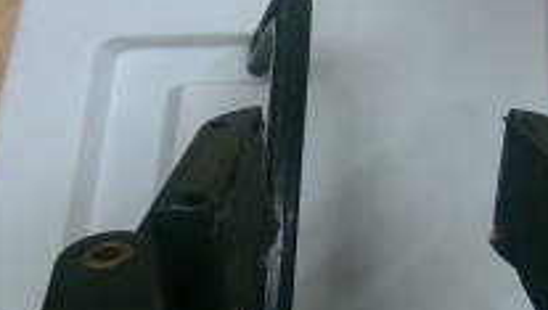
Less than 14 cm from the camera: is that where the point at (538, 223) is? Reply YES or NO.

YES

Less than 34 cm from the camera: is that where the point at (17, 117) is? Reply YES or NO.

YES

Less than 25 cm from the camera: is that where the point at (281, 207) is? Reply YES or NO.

YES

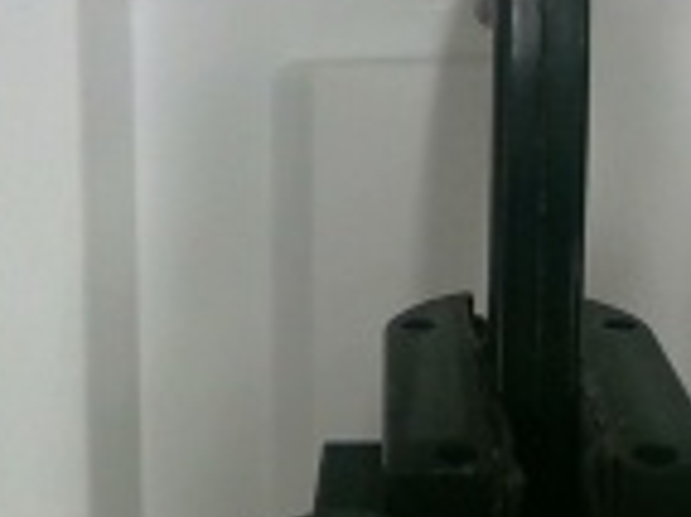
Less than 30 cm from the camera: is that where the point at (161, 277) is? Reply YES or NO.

YES

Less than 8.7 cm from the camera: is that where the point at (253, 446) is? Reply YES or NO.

NO

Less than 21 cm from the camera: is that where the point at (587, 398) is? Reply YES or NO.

YES

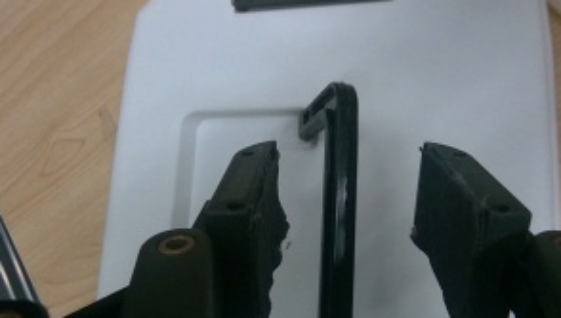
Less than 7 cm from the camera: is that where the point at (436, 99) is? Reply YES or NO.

NO

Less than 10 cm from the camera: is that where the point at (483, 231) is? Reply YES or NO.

YES

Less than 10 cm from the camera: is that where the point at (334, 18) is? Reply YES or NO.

NO

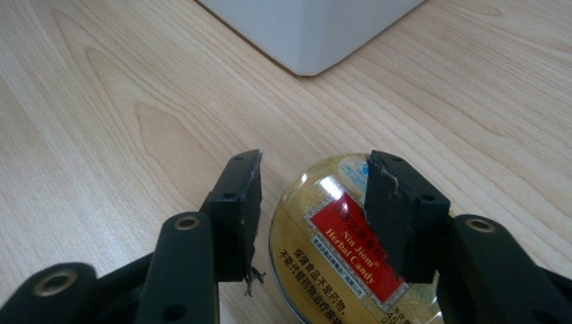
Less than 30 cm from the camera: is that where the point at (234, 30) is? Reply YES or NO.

YES

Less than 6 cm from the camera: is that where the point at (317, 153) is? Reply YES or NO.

NO

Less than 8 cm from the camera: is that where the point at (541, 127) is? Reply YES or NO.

NO

